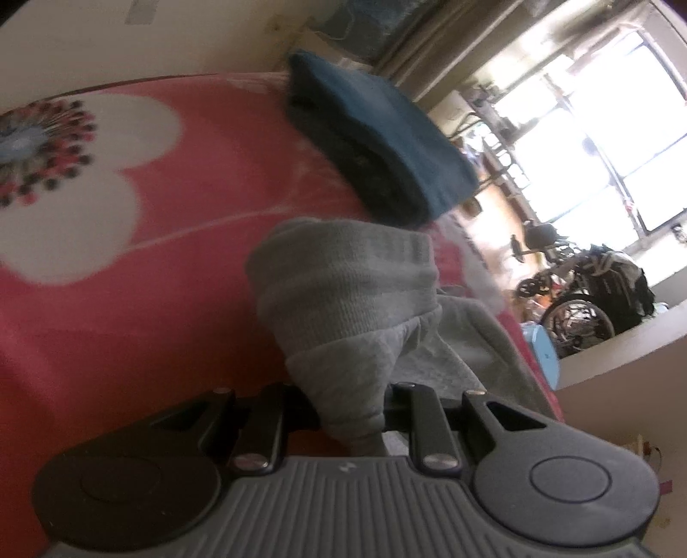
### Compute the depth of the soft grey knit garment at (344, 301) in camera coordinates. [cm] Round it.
about 10 cm

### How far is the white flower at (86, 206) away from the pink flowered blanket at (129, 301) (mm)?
about 65 mm

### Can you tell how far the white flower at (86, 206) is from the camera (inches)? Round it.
about 5 in

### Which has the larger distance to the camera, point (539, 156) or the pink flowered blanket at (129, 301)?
point (539, 156)

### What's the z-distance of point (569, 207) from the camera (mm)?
about 2300 mm

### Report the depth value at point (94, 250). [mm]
about 128 mm

